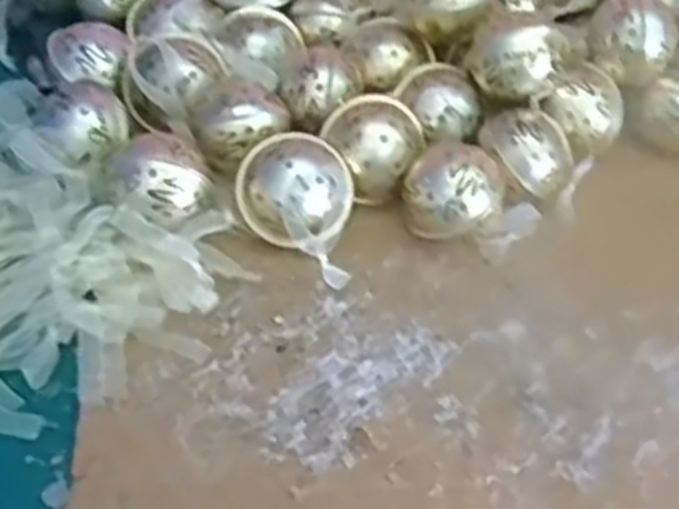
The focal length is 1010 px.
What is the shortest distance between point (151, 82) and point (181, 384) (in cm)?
19.5

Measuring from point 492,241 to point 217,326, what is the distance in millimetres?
163

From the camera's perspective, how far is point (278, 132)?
0.575 meters

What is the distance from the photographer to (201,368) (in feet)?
1.647

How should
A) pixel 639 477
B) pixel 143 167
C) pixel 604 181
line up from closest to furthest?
pixel 639 477 → pixel 143 167 → pixel 604 181

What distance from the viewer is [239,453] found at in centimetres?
46.9

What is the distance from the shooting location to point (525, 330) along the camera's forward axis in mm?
525

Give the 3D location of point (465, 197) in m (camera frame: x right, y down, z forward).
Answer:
(0.068, -0.031, 0.542)

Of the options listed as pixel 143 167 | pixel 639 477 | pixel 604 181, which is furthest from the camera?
pixel 604 181

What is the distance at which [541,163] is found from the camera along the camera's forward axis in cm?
57.2

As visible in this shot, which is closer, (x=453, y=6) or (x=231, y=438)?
(x=231, y=438)

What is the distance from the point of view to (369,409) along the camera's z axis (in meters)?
0.490

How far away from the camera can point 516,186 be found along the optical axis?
0.569 meters

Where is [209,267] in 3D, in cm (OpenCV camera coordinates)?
(-6.8, 0.7, 53.4)

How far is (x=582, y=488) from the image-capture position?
18.18 inches

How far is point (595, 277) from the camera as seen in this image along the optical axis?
21.87 inches

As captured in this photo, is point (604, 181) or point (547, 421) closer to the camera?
point (547, 421)

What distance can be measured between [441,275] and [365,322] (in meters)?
0.057

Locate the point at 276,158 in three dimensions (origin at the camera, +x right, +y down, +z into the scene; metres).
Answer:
(-0.034, -0.052, 0.545)

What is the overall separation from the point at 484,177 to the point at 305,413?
16.4 centimetres

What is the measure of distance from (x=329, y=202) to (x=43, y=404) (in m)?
0.174

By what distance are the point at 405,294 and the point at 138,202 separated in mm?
148

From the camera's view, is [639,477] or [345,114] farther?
[345,114]
